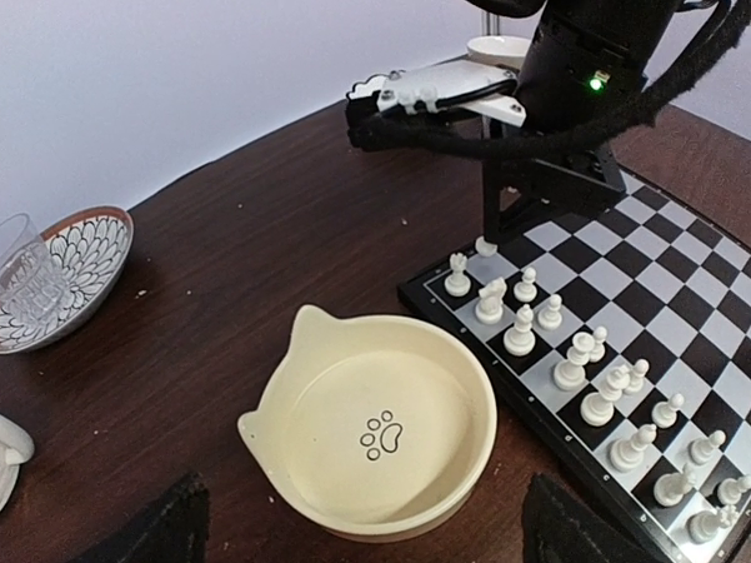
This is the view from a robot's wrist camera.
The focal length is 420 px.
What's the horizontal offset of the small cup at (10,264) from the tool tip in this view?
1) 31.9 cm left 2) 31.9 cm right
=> 1)
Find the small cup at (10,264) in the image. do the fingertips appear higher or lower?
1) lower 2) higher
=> 1)
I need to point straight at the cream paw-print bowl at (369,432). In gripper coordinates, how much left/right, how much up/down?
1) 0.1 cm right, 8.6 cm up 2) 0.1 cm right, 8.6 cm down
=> 2)
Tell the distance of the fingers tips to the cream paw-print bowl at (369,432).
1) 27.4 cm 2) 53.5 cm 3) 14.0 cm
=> 3)
